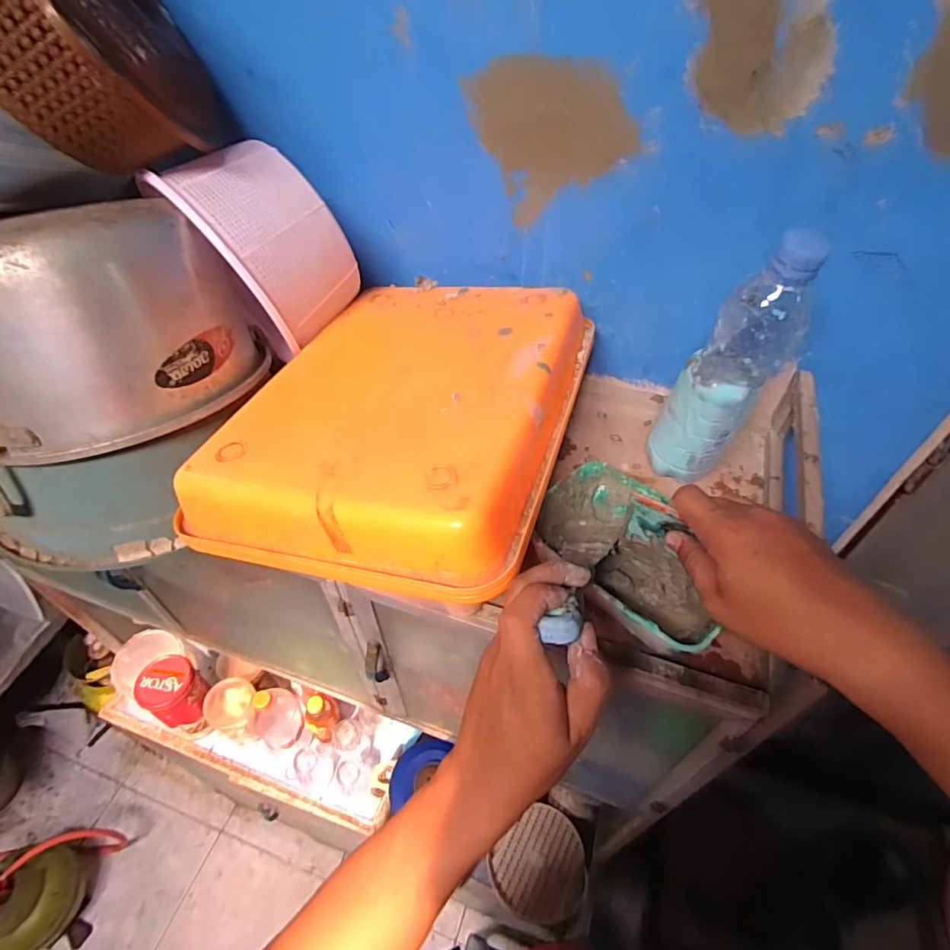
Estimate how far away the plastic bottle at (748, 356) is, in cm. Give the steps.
Edges: (818, 235), (666, 476)
Physical size ≈ 23.6 cm
Size in the image = √((818 - 666)² + (476 - 235)²) = 285 px
Focal length ≈ 530 px
Distance = focal length · physical size / size in the image = 530 · 23.6 / 285 = 43.9 cm
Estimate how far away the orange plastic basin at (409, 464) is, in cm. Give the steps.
Edges: (176, 472), (552, 472)
Physical size ≈ 31.2 cm
Size in the image = 552 - 176 = 376 px
Distance = focal length · physical size / size in the image = 530 · 31.2 / 376 = 44.0 cm
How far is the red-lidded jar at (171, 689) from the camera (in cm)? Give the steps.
Edges: (174, 654), (174, 729)
Physical size ≈ 14.1 cm
Size in the image = 729 - 654 = 75 px
Distance = focal length · physical size / size in the image = 530 · 14.1 / 75 = 99.6 cm
